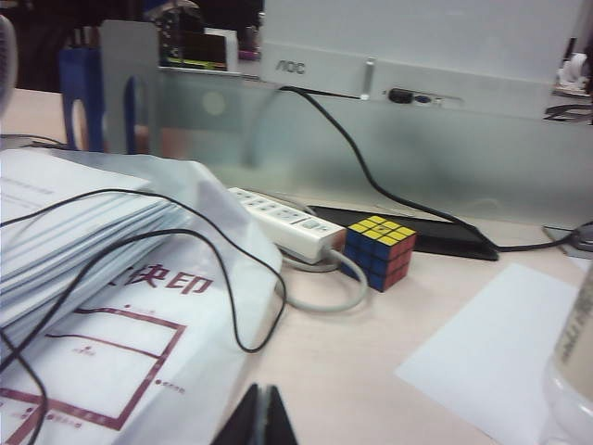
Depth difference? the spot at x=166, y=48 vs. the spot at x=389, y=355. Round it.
The spot at x=166, y=48 is farther by 38 centimeters.

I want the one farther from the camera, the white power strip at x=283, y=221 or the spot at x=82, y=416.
The farther one is the white power strip at x=283, y=221.

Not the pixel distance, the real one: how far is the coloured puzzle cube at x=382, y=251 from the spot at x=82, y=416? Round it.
That's roughly 30 centimeters.

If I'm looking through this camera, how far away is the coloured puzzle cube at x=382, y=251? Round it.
Its depth is about 44 centimeters.

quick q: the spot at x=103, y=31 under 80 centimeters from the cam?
Yes.

